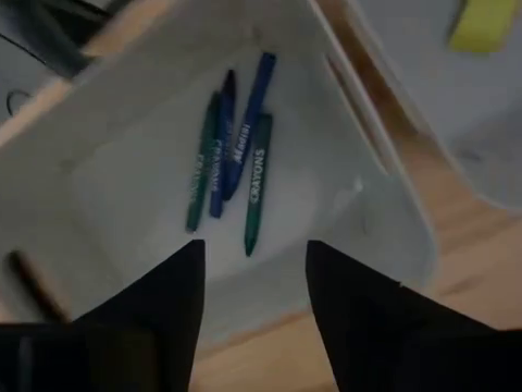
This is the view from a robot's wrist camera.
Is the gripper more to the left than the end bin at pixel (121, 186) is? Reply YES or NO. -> NO
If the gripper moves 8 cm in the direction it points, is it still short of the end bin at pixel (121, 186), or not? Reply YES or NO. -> YES
